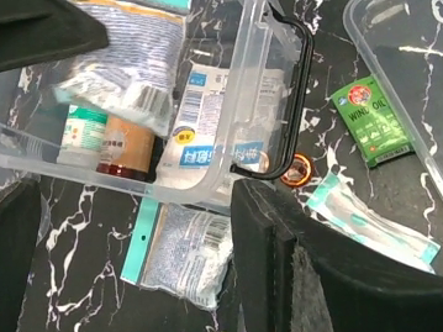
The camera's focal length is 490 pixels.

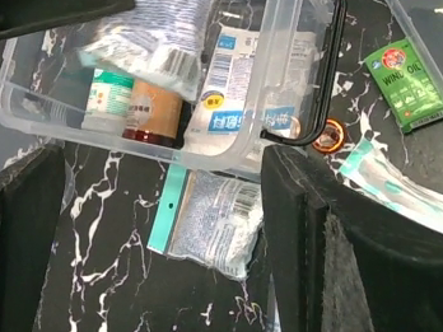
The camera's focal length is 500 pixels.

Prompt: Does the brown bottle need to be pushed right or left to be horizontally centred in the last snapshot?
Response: right

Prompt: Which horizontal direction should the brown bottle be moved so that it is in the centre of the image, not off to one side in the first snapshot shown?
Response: right

